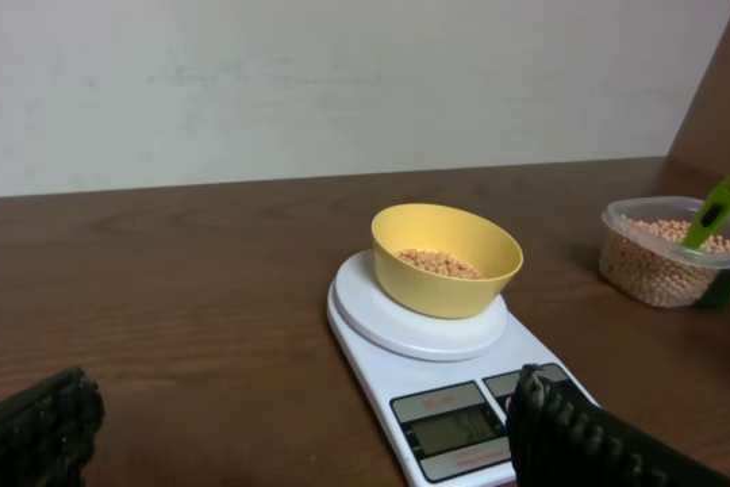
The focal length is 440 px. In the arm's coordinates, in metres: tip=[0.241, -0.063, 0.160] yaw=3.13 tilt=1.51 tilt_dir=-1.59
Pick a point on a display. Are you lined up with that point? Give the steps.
Display: at (454, 426)
Spot straight below the gripper: below the image
Offset right in the image ≈ 0.103 m
Offset up in the image ≈ 0.116 m
Image right, in the arm's axes = (cos(yaw), sin(yaw)) = (cos(3.13), sin(3.13)) = (-1.000, 0.012)
Image up, in the arm's axes = (-sin(yaw), cos(yaw)) = (-0.012, -1.000)
Move = offset right · image right + offset up · image up = 0.103 · (-1.000, 0.012) + 0.116 · (-0.012, -1.000) = (-0.104, -0.115) m
Target = tip + move = (0.241, -0.063) + (-0.104, -0.115) = (0.137, -0.178) m
Length of the move = √((-0.104)² + (-0.115)²) = 0.155 m
Lined up (within 0.02 m)? 0.155 ≥ 0.02, so no
